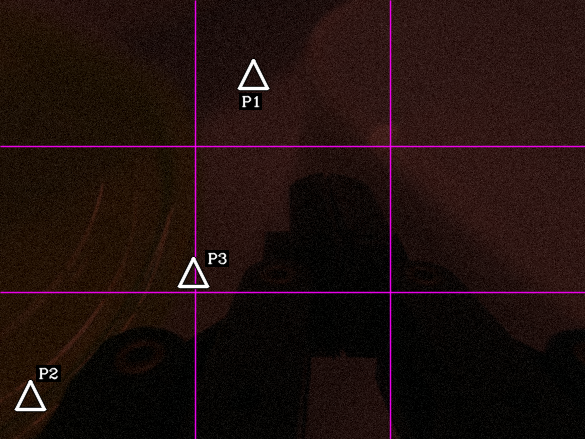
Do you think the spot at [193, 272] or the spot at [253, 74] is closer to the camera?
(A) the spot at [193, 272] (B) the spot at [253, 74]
(A)
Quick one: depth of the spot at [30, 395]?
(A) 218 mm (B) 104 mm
(B)
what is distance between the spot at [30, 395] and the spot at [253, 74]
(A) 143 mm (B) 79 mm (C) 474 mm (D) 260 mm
(A)
